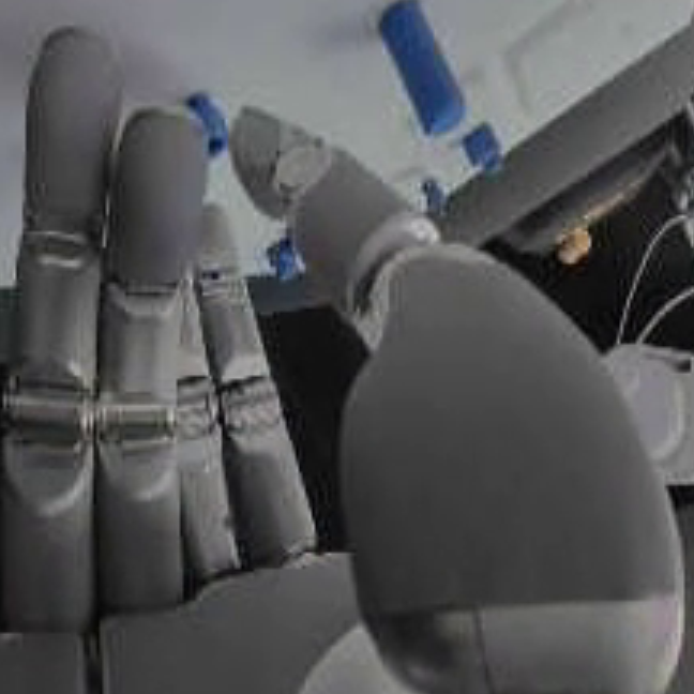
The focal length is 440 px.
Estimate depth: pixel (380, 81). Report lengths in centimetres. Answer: ~17.2 centimetres
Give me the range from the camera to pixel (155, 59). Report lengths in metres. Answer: ~0.105 metres
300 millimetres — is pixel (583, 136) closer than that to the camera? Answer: no
